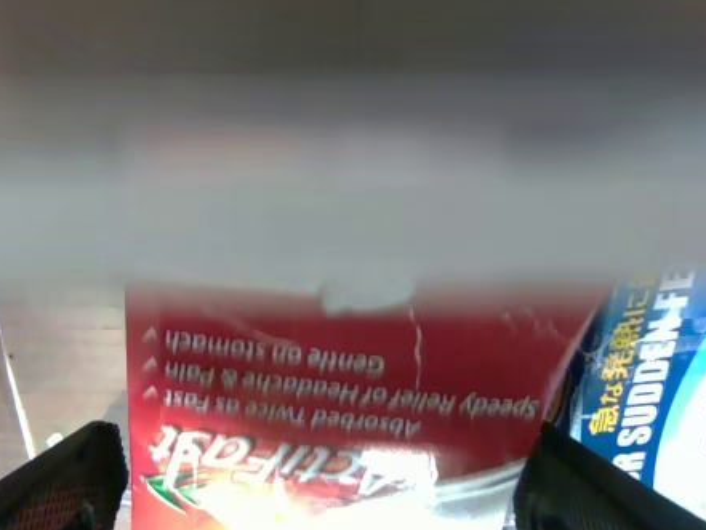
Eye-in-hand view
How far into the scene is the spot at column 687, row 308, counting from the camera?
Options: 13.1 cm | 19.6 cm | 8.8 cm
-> 8.8 cm
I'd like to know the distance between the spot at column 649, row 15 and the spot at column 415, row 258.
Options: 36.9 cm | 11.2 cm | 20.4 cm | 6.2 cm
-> 6.2 cm
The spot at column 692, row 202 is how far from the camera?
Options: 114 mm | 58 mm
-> 114 mm
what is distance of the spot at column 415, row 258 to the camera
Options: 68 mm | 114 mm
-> 114 mm
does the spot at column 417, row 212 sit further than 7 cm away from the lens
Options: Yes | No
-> Yes
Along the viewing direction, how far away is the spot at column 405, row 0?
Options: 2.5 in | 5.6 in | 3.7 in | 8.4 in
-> 3.7 in
